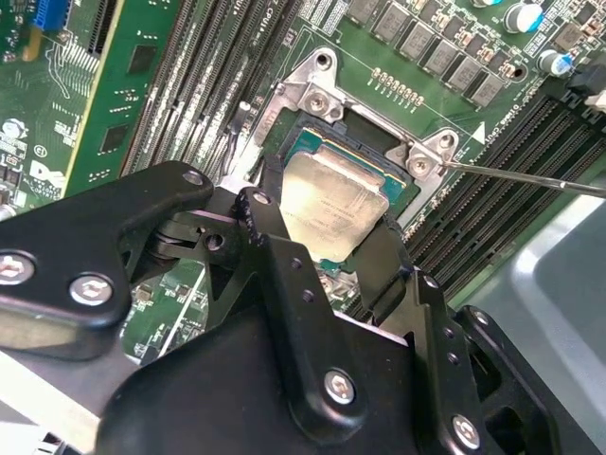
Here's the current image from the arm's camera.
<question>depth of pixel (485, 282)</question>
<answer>17.9cm</answer>
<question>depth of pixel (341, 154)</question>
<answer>14.0cm</answer>
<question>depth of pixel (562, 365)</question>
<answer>13.3cm</answer>
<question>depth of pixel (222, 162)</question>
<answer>15.1cm</answer>
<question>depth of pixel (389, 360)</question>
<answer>8.4cm</answer>
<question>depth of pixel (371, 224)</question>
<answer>14.9cm</answer>
